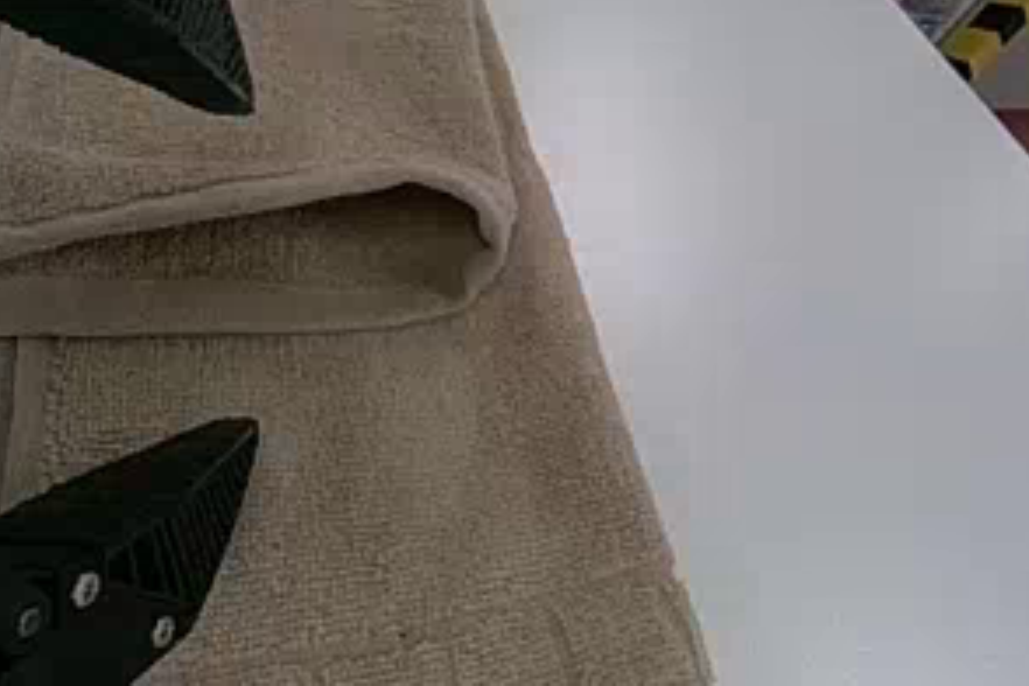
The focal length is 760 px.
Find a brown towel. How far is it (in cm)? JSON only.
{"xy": [449, 554], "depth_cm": 19.6}
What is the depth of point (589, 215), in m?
0.297
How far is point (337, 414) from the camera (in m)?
0.208
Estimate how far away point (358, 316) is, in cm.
22.5
